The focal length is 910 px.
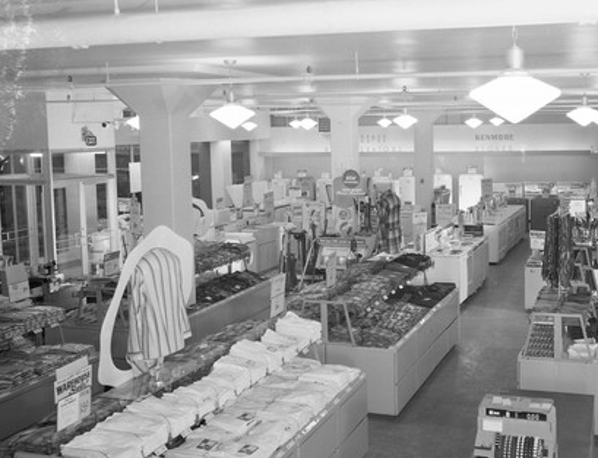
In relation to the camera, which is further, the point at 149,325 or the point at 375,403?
the point at 375,403

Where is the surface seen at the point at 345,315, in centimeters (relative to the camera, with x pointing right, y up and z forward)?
(51, -94, 994)

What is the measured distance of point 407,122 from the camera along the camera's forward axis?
20.5 m

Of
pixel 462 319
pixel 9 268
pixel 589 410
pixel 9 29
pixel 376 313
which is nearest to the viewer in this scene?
pixel 9 29

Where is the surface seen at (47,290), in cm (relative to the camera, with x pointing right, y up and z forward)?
(-309, -78, 1176)

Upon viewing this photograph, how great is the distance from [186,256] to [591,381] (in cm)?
421

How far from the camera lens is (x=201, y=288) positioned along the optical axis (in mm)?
14097

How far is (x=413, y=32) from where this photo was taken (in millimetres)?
8342

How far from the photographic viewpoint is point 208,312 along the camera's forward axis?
13.5 meters

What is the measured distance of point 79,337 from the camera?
1167cm

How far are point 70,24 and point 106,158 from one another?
12497 mm

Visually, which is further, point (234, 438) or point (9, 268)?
point (9, 268)

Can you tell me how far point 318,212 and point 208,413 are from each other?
12893 mm

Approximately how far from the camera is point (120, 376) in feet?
21.5

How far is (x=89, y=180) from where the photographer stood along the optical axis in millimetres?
16830

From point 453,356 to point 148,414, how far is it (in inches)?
281

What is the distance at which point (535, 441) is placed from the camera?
5430mm

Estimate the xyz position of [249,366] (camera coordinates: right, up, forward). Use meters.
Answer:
(-0.39, -1.10, 7.37)

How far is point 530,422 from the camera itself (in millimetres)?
5460

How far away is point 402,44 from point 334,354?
340 centimetres

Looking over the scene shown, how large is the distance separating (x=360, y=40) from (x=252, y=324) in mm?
3008

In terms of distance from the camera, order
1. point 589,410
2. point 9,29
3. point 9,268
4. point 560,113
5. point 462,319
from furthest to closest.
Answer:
point 560,113 > point 462,319 > point 9,268 > point 589,410 > point 9,29
